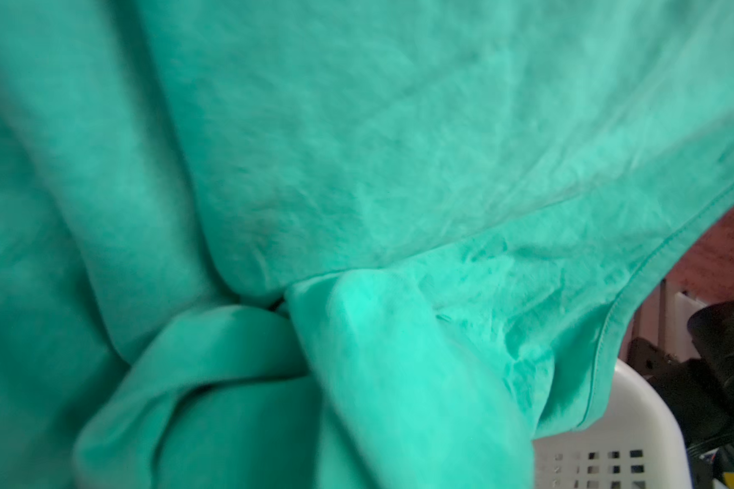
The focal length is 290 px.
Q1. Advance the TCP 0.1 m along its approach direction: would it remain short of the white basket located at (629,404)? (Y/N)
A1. N

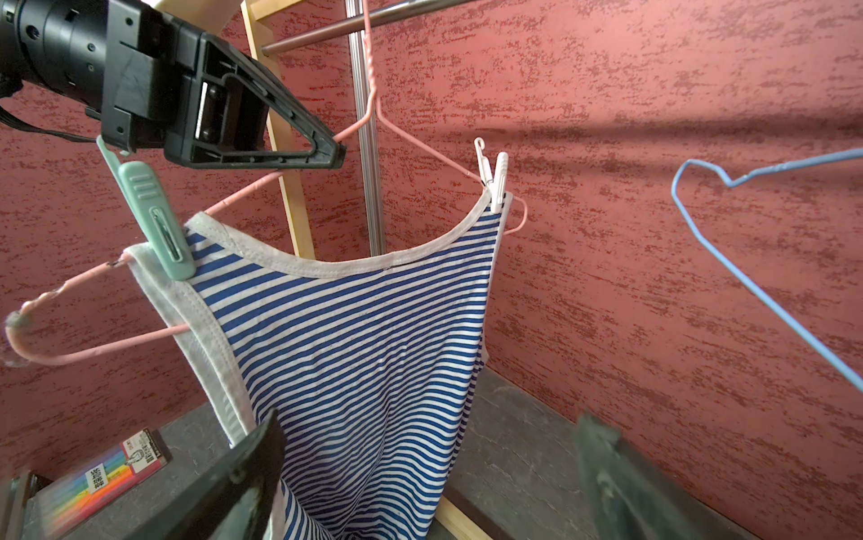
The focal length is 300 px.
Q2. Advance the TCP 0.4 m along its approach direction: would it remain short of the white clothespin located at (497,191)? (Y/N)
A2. N

